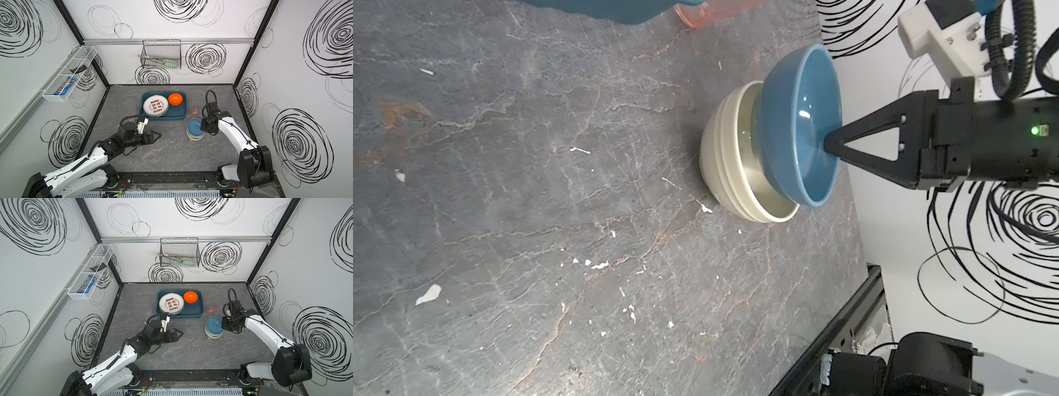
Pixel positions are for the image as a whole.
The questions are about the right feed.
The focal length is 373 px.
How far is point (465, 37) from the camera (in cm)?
20.6
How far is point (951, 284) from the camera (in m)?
0.625
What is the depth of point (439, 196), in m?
0.187
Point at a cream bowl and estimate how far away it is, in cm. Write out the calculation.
Position in the image: (725, 154)
Endpoints: (723, 100), (759, 222)
Span in the image = √((759 - 723)² + (222 - 100)²) = 127 px
Real span ≈ 9.7 cm
Distance from the camera = focal length · real span / span in the image = 373 · 9.7 / 127 = 28.5 cm
